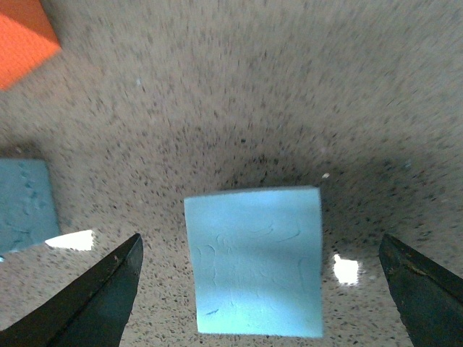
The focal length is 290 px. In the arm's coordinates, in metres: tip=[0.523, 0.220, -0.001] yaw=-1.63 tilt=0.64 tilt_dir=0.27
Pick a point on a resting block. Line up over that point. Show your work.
Resting block: at (27, 216)
Spot straight below the gripper: (260, 236)
Error right in the image: about -0.157 m
Error up in the image: about 0.002 m
Image right, in the arm's axes = (cos(yaw), sin(yaw)) = (cos(-1.63), sin(-1.63)) = (-0.059, -0.998)
Image up, in the arm's axes = (-sin(yaw), cos(yaw)) = (0.998, -0.059)
Move = error right * image right + error up * image up = -0.157 * (-0.059, -0.998) + 0.002 * (0.998, -0.059) = (0.011, 0.157) m
New position = tip + move = (0.523, 0.220) + (0.011, 0.157) = (0.534, 0.377) m
Distance to move = sqrt(0.011^2 + 0.157^2) = 0.157 m
Already lined up (within 0.02 m)? 0.157 >= 0.02, so no
